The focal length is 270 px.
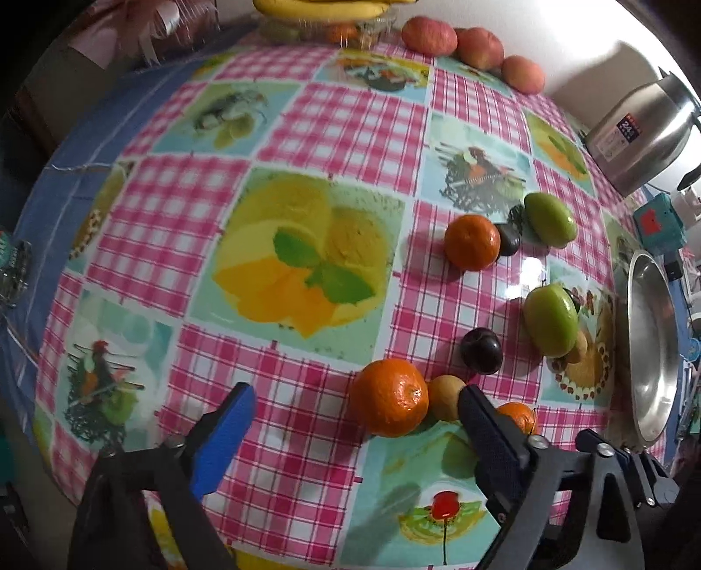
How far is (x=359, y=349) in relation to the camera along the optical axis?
0.502ft

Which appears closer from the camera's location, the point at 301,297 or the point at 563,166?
the point at 301,297

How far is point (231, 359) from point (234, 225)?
8.7 centimetres

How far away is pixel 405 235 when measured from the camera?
17.2 cm

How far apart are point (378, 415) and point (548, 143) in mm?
364

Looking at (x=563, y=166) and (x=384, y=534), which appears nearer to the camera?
(x=384, y=534)

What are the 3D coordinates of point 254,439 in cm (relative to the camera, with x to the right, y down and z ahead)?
(-5.7, 7.4, 13.3)

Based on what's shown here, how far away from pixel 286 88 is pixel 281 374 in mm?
261

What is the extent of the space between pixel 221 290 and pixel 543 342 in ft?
0.684

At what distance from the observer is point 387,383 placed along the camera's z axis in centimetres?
12.0

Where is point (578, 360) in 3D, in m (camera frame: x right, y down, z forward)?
(0.172, 0.040, 0.152)

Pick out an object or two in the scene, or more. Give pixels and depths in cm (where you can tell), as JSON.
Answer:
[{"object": "small tan fruit", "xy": [445, 397], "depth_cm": 13.2}, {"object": "steel thermos jug", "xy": [639, 131]}]

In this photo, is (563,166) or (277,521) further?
(563,166)

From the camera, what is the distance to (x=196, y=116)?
0.179 meters

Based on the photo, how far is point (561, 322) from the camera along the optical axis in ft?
0.443

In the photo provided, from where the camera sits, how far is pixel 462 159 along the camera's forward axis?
195 mm

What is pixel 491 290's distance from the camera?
171 millimetres

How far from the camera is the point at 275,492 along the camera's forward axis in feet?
0.408
